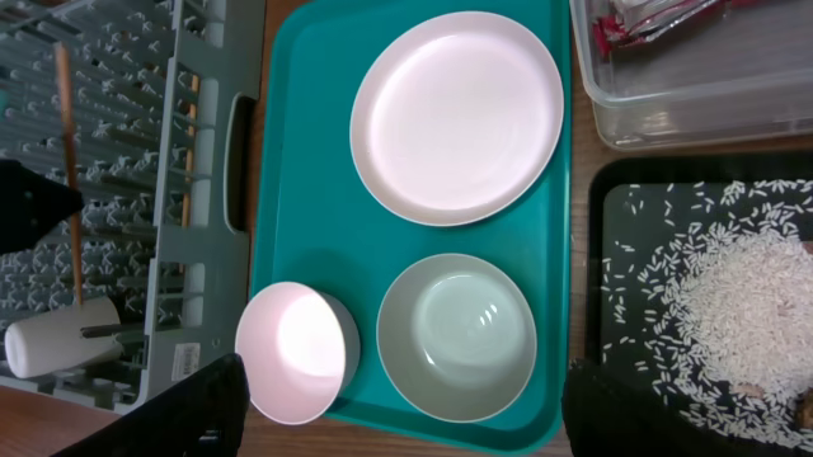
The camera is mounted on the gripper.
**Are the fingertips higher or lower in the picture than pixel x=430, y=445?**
higher

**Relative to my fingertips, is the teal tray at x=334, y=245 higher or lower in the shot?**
higher

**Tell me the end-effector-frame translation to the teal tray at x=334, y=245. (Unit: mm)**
68 mm left; 114 mm down; 288 mm forward

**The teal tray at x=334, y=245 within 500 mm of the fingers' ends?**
yes

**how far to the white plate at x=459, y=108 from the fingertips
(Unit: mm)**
306 mm

